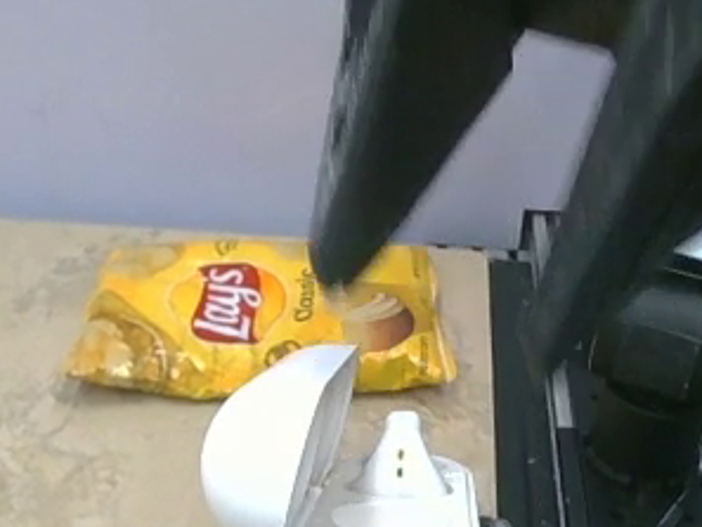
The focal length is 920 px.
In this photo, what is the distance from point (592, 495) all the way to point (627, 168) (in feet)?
1.342

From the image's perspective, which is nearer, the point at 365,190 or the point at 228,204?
the point at 365,190

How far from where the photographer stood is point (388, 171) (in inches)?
6.23

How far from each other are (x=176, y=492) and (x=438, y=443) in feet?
0.516

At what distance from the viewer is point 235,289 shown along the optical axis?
2.144ft

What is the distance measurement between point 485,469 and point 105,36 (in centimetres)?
43.8

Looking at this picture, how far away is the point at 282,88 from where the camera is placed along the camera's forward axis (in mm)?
742

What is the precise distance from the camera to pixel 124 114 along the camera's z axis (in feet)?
2.519

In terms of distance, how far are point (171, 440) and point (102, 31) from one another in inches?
13.31

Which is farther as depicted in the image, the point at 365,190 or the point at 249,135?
the point at 249,135

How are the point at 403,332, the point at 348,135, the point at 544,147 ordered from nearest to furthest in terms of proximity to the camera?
the point at 348,135
the point at 403,332
the point at 544,147

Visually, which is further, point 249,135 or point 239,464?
point 249,135

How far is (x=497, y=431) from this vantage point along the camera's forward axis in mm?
564

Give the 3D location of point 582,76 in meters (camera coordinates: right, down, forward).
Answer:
(0.177, -0.141, 0.712)

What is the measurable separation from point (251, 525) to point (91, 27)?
683 millimetres

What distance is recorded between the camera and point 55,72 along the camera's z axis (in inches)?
29.73

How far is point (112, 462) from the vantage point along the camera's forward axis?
1.770 ft

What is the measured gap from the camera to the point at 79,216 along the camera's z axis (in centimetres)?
82.1

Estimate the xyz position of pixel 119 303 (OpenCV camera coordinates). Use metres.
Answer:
(-0.151, 0.028, 0.625)

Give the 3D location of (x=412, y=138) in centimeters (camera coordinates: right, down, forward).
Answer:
(1.1, -2.1, 16.3)

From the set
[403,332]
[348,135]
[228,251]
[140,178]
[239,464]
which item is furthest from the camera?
[140,178]

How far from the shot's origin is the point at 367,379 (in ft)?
1.915

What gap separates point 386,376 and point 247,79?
282 millimetres
